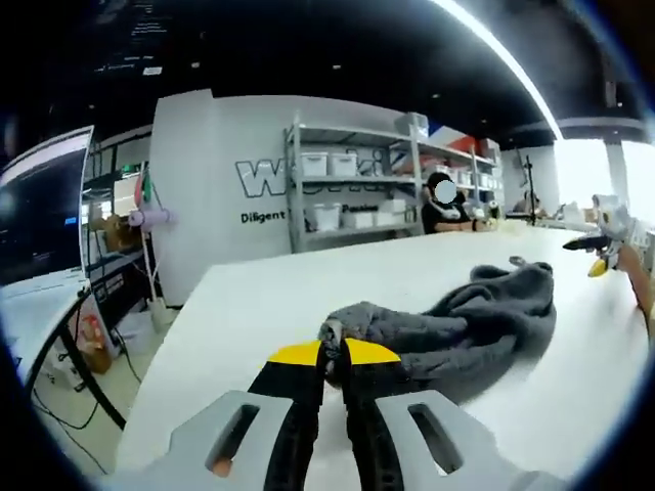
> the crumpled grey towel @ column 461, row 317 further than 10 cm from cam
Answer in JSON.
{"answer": true}
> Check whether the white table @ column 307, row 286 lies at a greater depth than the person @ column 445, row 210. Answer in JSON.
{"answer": false}
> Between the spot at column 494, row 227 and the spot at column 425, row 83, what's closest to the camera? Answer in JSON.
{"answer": "spot at column 494, row 227"}
